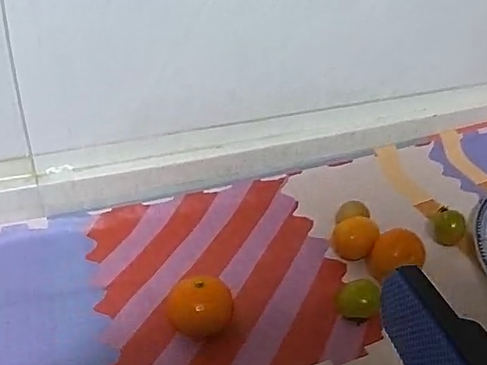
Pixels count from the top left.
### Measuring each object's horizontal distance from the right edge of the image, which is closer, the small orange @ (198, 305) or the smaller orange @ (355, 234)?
The smaller orange

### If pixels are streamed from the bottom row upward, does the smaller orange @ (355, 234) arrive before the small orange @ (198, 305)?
No

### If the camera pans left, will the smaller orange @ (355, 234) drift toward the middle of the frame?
No

